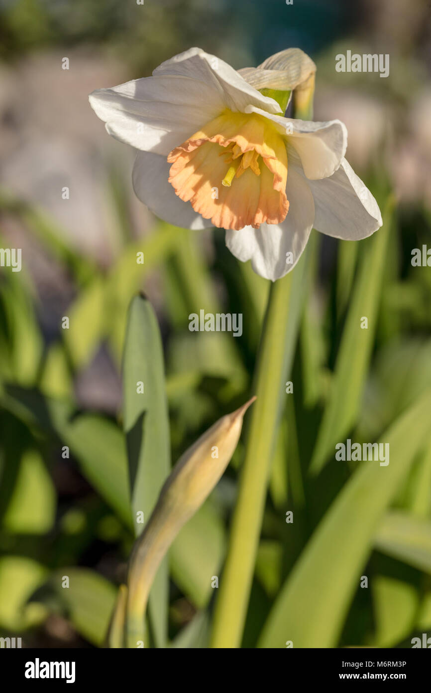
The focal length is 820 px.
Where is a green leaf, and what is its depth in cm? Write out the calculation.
Position in the image: (148, 434)
Edges: (140, 296), (159, 645)
Size in the image = √((159 − 140)² + (645 − 296)²) = 350 px
Actual size ≈ 10.5 cm
Depth = focal length × actual size ÷ size in the image = 820 × 10.5 ÷ 350 = 24.6 cm
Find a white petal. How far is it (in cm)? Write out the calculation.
Position in the image: (156, 111)
Edges: (98, 115), (224, 105)
Size in the image = √((224 − 98)² + (115 − 105)²) = 126 px
Actual size ≈ 3.4 cm
Depth = focal length × actual size ÷ size in the image = 820 × 3.4 ÷ 126 = 22.1 cm
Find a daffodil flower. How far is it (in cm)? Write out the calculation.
Position in the image: (237, 160)
Edges: (99, 89), (367, 235)
Size in the image = √((367 − 99)² + (235 − 89)²) = 305 px
Actual size ≈ 8.1 cm
Depth = focal length × actual size ÷ size in the image = 820 × 8.1 ÷ 305 = 21.8 cm
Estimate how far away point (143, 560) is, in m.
0.22
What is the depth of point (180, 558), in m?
0.34
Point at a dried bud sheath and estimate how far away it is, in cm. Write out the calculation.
Position in the image: (177, 509)
Edges: (128, 646), (255, 397)
Size in the image = √((255 − 128)² + (646 − 397)²) = 280 px
Actual size ≈ 7.1 cm
Depth = focal length × actual size ÷ size in the image = 820 × 7.1 ÷ 280 = 20.8 cm
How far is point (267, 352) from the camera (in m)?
0.24
